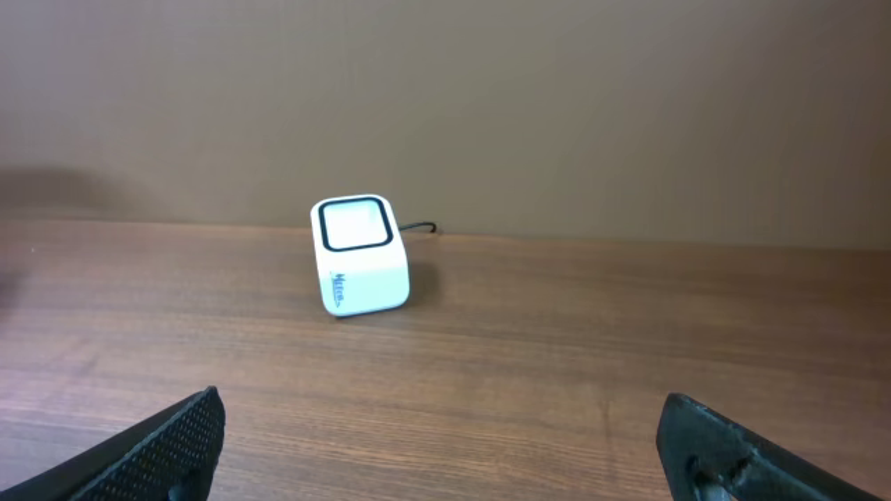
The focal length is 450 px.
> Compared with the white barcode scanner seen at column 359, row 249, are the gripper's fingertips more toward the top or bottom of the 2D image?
The gripper's fingertips are nearer the bottom of the 2D image than the white barcode scanner seen at column 359, row 249.
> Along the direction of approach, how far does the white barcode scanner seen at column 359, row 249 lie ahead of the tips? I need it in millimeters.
About 342 mm, forward only.
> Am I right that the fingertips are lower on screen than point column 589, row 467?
No.
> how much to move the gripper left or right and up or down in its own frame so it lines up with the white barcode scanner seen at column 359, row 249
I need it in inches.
Move 3.3 in to the left and 4.7 in down.
